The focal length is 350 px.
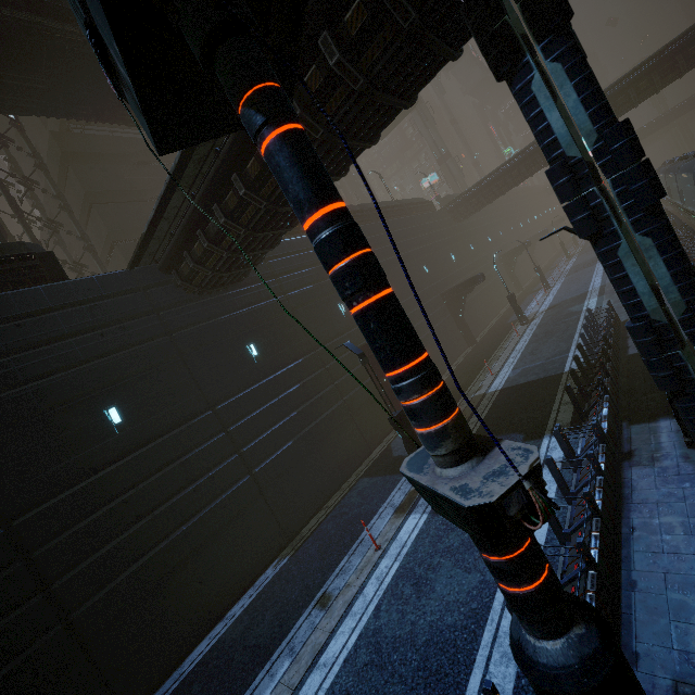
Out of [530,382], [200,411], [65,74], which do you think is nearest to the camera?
[200,411]

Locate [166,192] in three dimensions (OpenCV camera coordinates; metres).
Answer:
(-5.28, -4.52, 10.16)

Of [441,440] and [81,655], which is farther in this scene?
[81,655]

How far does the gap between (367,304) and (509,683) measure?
22.8ft

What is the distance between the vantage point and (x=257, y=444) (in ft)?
45.0

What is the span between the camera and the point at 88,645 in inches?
356

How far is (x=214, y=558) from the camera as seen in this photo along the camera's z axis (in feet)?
38.0

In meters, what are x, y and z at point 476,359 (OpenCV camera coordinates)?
(8.75, 0.85, 23.62)

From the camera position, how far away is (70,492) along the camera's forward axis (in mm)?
9656

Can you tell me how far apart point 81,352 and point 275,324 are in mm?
7561

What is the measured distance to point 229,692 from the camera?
26.6 ft

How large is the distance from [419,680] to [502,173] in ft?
116

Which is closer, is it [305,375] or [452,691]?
[452,691]

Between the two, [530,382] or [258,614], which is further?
[530,382]

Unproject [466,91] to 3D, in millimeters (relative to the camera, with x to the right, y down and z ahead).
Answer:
(25472, -54781, 74438)

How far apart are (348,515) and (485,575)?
6.43 metres

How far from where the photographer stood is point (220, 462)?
1277 centimetres

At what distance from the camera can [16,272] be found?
1120 cm

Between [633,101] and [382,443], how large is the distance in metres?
30.7

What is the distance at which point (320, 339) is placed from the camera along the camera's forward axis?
1814cm

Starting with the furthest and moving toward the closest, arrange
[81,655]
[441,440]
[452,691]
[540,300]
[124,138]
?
[540,300] → [124,138] → [81,655] → [452,691] → [441,440]

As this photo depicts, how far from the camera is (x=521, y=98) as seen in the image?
5.70 metres

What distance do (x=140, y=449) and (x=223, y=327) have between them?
540 centimetres
